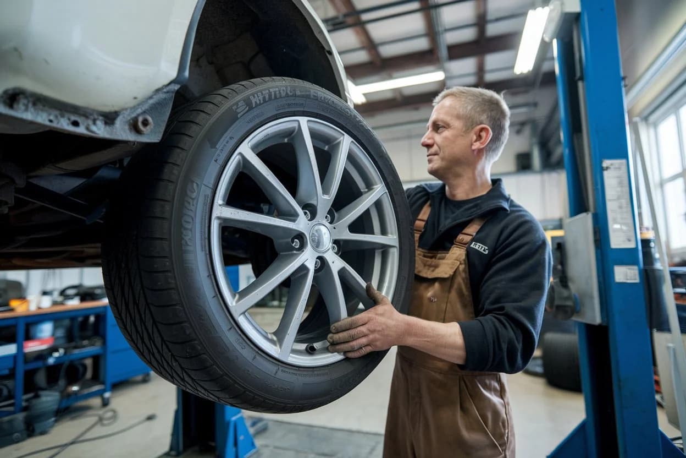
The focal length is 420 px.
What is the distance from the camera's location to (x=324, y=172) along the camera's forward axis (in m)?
1.25

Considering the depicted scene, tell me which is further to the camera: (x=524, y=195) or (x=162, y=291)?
(x=524, y=195)

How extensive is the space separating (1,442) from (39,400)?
12.2 inches

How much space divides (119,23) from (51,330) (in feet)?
12.2

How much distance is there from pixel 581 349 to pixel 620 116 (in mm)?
972

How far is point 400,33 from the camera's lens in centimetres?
606

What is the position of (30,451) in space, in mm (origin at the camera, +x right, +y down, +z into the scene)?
(-2086, 1480, 2805)

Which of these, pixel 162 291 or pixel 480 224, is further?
pixel 480 224

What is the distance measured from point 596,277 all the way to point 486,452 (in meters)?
0.79

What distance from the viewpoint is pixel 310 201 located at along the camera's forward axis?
39.4 inches

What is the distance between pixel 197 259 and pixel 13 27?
0.42m

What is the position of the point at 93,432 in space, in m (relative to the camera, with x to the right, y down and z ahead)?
(-1.85, 1.51, 3.12)

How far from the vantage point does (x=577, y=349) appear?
154 inches

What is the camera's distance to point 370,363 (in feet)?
3.51

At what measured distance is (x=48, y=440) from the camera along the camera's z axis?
9.79ft

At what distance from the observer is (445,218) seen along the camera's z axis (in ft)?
4.91

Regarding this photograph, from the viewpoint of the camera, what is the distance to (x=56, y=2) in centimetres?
56

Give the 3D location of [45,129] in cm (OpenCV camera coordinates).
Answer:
(-42, -14, 59)

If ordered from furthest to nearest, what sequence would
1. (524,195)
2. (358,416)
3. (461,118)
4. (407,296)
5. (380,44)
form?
1. (524,195)
2. (380,44)
3. (358,416)
4. (461,118)
5. (407,296)

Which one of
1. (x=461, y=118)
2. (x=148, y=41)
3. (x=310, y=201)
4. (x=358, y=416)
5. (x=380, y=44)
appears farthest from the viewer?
(x=380, y=44)

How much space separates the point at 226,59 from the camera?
1232mm

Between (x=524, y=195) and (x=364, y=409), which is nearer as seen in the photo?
(x=364, y=409)

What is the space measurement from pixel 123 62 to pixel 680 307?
6.17 feet
